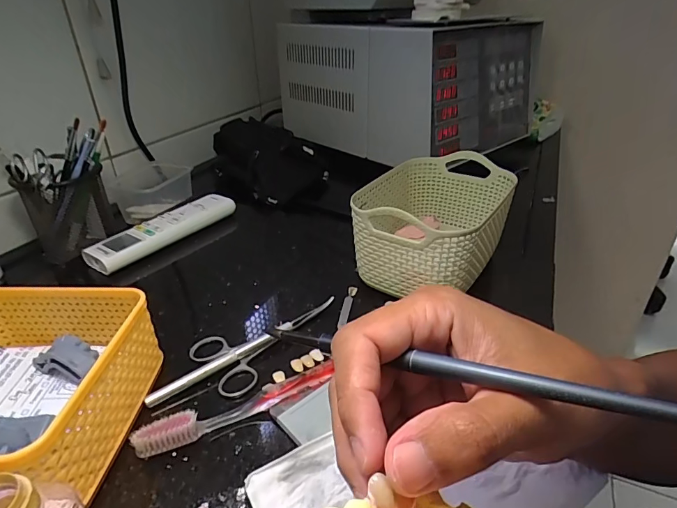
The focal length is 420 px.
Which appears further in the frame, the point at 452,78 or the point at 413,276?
the point at 452,78

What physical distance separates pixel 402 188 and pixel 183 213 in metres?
0.261

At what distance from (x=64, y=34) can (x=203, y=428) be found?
571 millimetres

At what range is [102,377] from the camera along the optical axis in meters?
0.240

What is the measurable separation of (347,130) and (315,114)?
0.064m

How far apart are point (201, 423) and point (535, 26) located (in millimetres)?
803

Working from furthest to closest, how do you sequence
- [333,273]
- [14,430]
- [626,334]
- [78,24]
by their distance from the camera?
[626,334] > [78,24] > [333,273] > [14,430]

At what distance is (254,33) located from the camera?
3.010 feet

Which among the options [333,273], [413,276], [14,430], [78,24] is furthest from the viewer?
[78,24]

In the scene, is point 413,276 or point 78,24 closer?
point 413,276

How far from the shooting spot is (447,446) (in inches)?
4.84

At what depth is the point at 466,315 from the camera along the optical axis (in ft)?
0.544

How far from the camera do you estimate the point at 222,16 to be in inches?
37.36

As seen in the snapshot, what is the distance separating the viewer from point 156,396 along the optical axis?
28.4 cm

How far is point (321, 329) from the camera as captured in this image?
35.8 cm

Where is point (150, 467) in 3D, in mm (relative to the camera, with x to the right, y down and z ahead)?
(-111, 127, 248)

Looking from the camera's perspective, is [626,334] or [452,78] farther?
[626,334]

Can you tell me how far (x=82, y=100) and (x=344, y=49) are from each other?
0.400 m

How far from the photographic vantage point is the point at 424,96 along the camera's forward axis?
655 mm

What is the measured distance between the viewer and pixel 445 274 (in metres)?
0.337

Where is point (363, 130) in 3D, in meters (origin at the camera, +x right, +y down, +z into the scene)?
(0.045, -0.222, 0.754)

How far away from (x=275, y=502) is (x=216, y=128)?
683 mm

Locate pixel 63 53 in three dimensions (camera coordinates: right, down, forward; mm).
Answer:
(-377, -274, 572)
